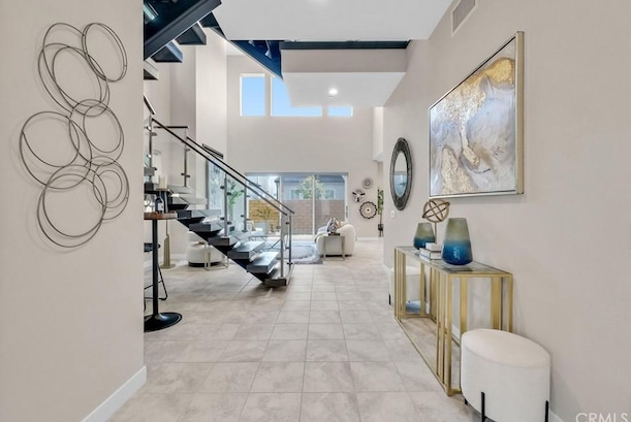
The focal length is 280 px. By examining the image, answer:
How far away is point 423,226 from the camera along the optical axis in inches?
111

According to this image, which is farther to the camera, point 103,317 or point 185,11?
point 185,11

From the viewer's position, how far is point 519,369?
137cm

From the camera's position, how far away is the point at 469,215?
235 centimetres

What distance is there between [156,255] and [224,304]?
1.09 meters

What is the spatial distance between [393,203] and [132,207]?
3.60m

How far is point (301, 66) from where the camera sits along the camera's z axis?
150 inches

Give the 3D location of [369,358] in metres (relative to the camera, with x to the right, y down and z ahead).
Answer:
(0.44, 1.20, 2.30)

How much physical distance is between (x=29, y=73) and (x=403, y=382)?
8.98 feet

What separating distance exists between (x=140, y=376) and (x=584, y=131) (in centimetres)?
300

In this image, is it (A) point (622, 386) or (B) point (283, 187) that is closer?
(A) point (622, 386)

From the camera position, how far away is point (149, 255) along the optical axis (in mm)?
5971

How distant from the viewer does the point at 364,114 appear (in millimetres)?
9455

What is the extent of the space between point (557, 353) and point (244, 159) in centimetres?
908

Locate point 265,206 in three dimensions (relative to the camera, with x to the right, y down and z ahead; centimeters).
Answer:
(-134, -12, 765)

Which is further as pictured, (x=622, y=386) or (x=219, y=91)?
(x=219, y=91)

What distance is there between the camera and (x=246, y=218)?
558cm

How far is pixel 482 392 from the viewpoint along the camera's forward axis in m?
1.47

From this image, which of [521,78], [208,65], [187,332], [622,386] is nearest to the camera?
[622,386]

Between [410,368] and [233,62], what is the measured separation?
10.2m

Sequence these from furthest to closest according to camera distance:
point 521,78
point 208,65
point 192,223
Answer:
1. point 208,65
2. point 192,223
3. point 521,78

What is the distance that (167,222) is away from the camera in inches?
258

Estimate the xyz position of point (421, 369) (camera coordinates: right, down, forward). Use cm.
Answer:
(81, 121, 213)
